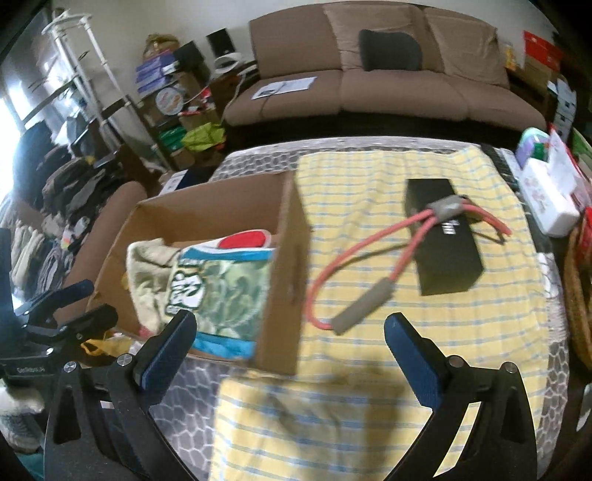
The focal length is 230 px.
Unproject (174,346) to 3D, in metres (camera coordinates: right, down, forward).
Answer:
(-0.050, 0.043, 0.083)

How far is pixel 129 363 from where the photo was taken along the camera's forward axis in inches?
2.41

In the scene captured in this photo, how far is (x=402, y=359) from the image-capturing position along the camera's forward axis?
0.278 ft

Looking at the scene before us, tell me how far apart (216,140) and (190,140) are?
172 millimetres

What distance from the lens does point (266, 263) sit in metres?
0.327

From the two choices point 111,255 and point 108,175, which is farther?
point 108,175

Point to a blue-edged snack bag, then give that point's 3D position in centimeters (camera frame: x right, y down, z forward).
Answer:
(218,292), at (-10.8, 7.0, 32.9)

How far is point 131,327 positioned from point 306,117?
3.489 feet

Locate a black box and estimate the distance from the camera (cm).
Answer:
(444, 241), 26.0 cm

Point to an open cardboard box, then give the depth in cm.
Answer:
[285, 266], 24.6 cm

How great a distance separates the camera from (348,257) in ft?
1.088

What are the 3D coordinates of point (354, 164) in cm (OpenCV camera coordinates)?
(15.0, -19.3, 49.7)

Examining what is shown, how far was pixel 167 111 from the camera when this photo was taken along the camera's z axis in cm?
131.2

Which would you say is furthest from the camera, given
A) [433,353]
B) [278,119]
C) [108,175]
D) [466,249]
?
[278,119]

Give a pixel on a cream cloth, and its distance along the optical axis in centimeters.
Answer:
(148, 274), 34.5 centimeters

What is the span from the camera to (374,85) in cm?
82.0

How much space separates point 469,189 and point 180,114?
4.990 feet

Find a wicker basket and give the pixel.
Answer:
[577, 296]

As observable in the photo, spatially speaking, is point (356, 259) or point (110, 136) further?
point (110, 136)

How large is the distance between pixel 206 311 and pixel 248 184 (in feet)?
0.667

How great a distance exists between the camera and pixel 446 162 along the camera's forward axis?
0.430m

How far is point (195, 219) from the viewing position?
0.423m

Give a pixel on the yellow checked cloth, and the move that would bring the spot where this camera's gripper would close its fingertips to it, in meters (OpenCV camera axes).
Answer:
(370, 407), offset (0.085, 0.138, 0.061)
